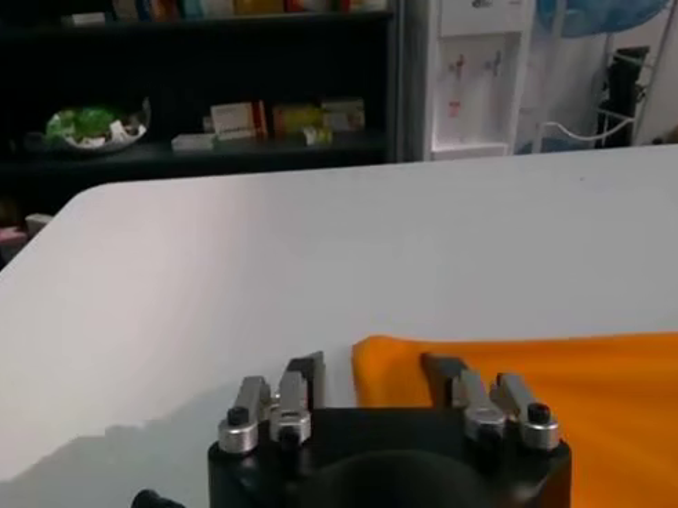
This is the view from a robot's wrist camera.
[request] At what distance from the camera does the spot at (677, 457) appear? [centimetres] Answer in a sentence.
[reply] The spot at (677, 457) sits about 18.4 centimeters away.
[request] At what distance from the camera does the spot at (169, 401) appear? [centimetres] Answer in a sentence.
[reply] The spot at (169, 401) sits about 22.3 centimeters away.
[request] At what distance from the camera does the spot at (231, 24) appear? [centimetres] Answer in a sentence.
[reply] The spot at (231, 24) sits about 128.8 centimeters away.
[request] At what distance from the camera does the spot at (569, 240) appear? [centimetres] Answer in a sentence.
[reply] The spot at (569, 240) sits about 31.9 centimeters away.
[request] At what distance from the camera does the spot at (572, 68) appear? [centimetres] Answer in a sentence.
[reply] The spot at (572, 68) sits about 163.3 centimeters away.
